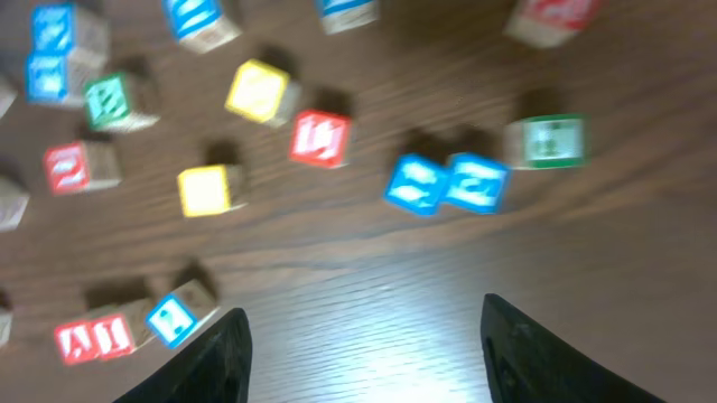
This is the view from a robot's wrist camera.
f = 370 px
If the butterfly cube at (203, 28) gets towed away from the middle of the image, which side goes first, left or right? left
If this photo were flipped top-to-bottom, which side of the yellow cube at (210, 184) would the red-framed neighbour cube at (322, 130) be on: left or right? right
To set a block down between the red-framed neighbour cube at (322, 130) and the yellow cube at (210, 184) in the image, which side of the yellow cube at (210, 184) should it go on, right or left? right
